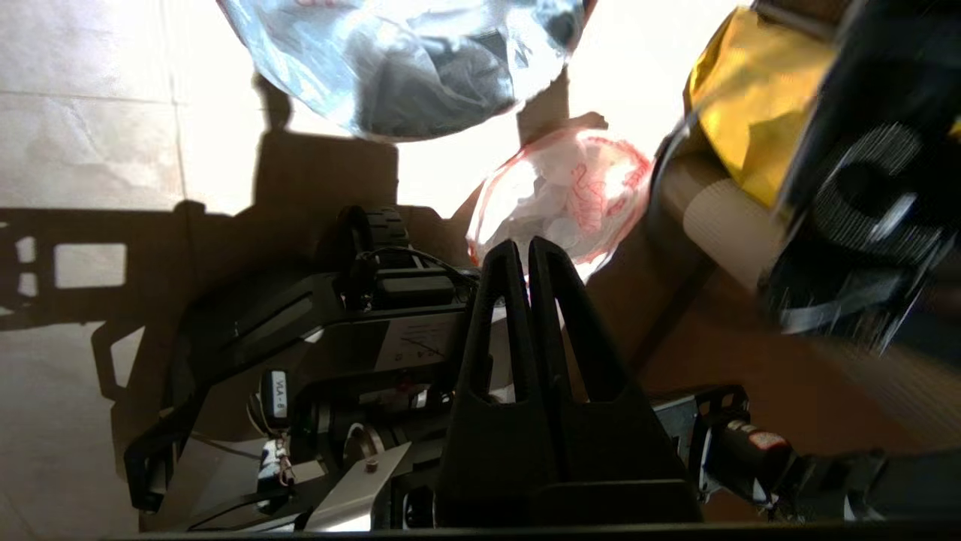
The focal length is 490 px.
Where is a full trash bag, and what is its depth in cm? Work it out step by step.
Pixel: (570, 195)
Edges: (481, 187), (644, 210)
Size in pixels = sqrt((644 - 481)^2 + (210 - 187)^2) = 165 px
Physical size ≈ 25.0 cm
Depth = focal length * physical size / size in pixels = 490 * 25.0 / 165 = 74.2 cm
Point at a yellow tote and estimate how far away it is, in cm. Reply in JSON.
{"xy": [751, 97], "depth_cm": 79.6}
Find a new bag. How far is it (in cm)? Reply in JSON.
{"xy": [338, 52], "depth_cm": 32.7}
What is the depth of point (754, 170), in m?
0.83
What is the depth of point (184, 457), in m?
0.56
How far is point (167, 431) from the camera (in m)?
0.54
